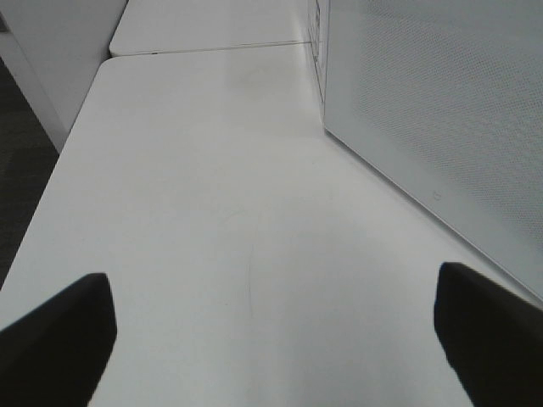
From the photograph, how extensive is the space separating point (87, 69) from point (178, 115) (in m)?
0.176

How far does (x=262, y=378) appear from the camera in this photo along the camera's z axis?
0.343 meters

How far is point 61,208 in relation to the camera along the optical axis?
1.587 feet

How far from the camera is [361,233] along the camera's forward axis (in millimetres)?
431

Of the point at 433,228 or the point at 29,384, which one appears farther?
the point at 433,228

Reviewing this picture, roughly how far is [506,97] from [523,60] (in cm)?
3.0

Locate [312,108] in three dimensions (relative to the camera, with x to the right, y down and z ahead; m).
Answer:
(0.058, -0.103, 0.569)

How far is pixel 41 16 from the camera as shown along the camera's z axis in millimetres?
518

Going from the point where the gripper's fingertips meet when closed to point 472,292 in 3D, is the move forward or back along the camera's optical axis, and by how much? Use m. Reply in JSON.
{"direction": "back", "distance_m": 0.020}

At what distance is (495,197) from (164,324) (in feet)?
1.005

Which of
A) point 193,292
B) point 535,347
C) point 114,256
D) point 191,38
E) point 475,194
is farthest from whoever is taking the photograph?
point 191,38

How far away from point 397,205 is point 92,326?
0.389 metres

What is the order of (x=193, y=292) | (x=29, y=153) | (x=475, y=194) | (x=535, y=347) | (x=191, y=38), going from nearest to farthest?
(x=535, y=347) < (x=475, y=194) < (x=193, y=292) < (x=191, y=38) < (x=29, y=153)

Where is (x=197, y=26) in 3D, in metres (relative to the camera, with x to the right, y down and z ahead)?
(-0.128, -0.279, 0.742)

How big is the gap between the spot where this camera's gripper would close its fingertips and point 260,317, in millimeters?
272

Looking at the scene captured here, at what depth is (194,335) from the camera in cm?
37.2

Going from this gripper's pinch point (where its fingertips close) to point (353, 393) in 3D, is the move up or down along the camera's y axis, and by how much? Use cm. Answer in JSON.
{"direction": "down", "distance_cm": 13.2}

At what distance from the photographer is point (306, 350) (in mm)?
355

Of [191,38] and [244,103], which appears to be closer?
[244,103]

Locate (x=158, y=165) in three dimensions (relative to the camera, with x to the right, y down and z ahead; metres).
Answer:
(-0.138, -0.024, 0.518)

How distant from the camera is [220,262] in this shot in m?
0.420

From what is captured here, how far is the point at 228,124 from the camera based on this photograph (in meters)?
0.562

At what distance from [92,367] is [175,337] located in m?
0.282

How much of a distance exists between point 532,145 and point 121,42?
2.125 feet

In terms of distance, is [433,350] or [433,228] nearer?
[433,350]

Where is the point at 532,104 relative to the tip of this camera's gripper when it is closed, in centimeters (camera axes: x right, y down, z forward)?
(17.5, -8.5, 16.1)

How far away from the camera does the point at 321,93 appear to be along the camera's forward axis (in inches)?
21.23
